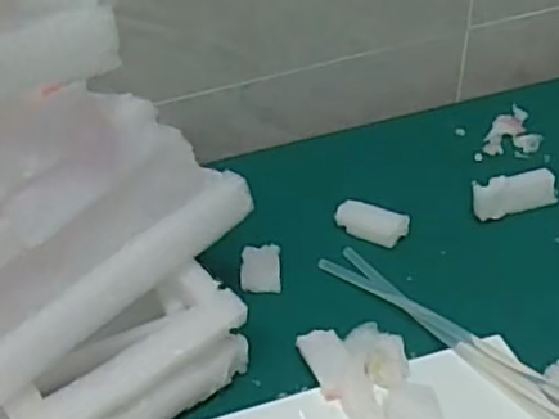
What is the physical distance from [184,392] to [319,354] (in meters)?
0.092

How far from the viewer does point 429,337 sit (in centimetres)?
52.7

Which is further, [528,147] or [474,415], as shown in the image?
[528,147]

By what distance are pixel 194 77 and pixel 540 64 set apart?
0.378m

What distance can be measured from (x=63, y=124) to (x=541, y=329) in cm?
35.0

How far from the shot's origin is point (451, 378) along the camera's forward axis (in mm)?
485

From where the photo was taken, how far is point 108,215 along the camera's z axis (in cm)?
42.7

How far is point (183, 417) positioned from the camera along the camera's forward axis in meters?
0.479

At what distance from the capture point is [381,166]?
66.7cm

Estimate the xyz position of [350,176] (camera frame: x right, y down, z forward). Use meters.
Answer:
(0.060, -0.028, 0.653)

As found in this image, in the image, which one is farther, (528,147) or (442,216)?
(528,147)

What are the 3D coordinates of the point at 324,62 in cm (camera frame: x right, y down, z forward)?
(4.3, -14.2, 73.1)

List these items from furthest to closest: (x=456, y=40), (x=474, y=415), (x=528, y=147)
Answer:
(x=456, y=40) > (x=528, y=147) > (x=474, y=415)

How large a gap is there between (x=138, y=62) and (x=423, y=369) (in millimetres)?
343

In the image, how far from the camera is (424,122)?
71.3 centimetres

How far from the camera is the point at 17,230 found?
37.9 cm

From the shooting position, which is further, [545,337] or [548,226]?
[548,226]

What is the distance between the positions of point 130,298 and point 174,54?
0.271 meters

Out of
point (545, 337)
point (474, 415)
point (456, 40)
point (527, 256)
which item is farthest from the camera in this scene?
point (456, 40)

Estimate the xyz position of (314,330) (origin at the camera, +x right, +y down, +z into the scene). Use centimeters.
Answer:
(2.3, 8.3, 52.3)

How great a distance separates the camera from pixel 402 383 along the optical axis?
0.483 meters

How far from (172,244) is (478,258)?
0.822 ft

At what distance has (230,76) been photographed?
68.6 cm
